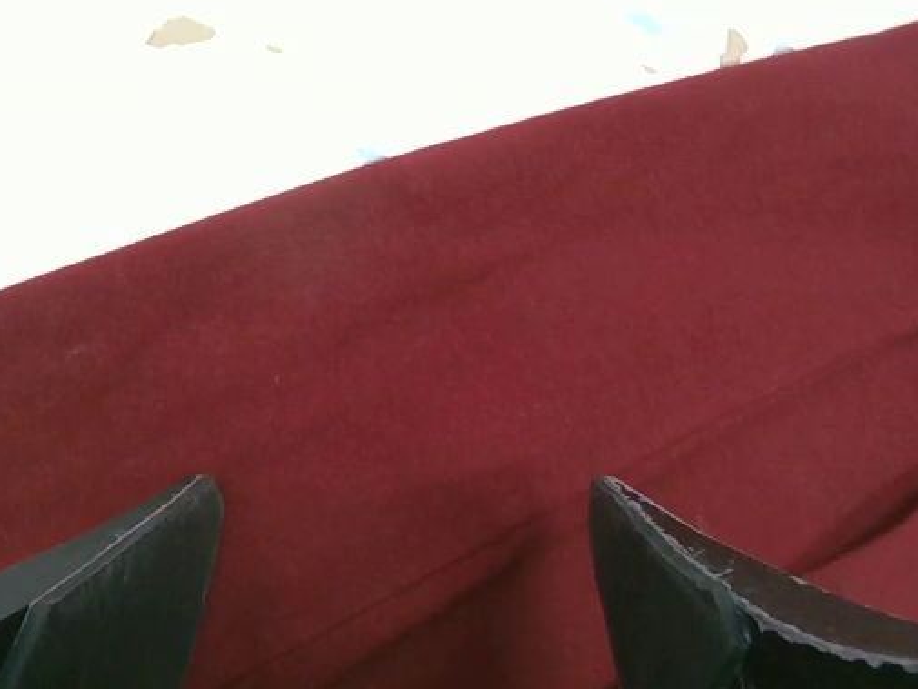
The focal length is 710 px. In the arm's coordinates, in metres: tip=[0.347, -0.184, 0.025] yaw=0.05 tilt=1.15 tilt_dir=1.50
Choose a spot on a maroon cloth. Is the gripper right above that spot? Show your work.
Maroon cloth: at (713, 289)
Where the gripper would land: (387, 503)
Gap right in the picture ≈ 0.091 m
Gap up in the picture ≈ 0.062 m
Picture right, in the arm's axes = (cos(yaw), sin(yaw)) = (cos(0.05), sin(0.05)) = (0.999, 0.050)
Picture up, in the arm's axes = (-sin(yaw), cos(yaw)) = (-0.050, 0.999)
Move = gap right · picture right + gap up · picture up = 0.091 · (0.999, 0.050) + 0.062 · (-0.050, 0.999) = (0.088, 0.066) m
New position = tip + move = (0.347, -0.184) + (0.088, 0.066) = (0.435, -0.118) m
Distance to move = √(0.088² + 0.066²) = 0.110 m
Lined up (within 0.02 m)? 0.110 ≥ 0.02, so no
